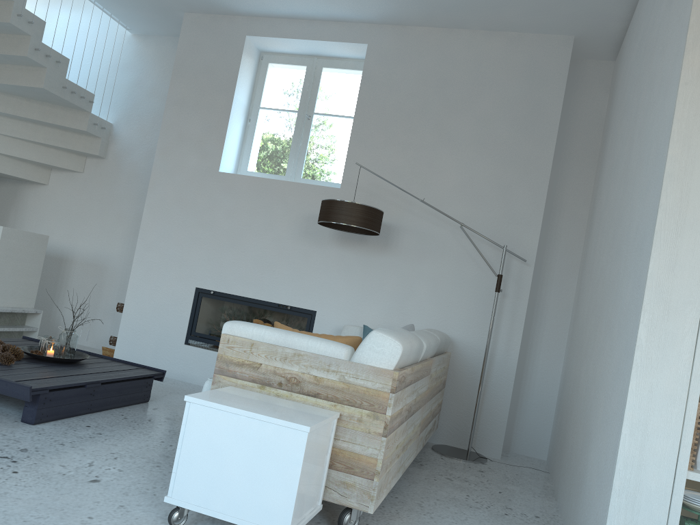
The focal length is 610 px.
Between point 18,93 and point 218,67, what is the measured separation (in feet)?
6.47

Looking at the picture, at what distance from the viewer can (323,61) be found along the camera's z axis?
545 centimetres

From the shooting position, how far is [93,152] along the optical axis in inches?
240

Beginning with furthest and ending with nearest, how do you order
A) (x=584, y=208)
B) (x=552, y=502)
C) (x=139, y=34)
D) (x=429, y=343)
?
(x=139, y=34) → (x=584, y=208) → (x=552, y=502) → (x=429, y=343)

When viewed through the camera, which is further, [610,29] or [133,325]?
[133,325]

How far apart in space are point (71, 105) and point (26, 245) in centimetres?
145

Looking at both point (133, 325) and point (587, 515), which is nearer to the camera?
point (587, 515)

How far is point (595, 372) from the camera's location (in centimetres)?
300

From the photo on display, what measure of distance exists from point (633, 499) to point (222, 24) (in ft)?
16.2

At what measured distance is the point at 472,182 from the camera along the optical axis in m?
4.69

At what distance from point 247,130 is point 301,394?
364 cm

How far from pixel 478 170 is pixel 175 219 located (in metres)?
2.63

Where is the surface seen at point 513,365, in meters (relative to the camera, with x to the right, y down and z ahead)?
(1.21, 0.70, 4.49)

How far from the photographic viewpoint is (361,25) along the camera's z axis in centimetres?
506

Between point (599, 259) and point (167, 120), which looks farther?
point (167, 120)

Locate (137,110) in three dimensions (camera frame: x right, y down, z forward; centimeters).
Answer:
(-216, -163, 617)

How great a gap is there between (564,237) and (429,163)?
1.24 meters

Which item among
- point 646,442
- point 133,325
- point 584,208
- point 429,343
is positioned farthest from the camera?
point 133,325

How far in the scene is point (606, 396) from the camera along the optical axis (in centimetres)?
255

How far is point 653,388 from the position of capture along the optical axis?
6.96ft

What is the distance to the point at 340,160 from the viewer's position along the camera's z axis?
17.5 feet

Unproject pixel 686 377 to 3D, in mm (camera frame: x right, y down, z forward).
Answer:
(1167, 373, 2101)

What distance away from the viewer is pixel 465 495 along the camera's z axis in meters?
3.37
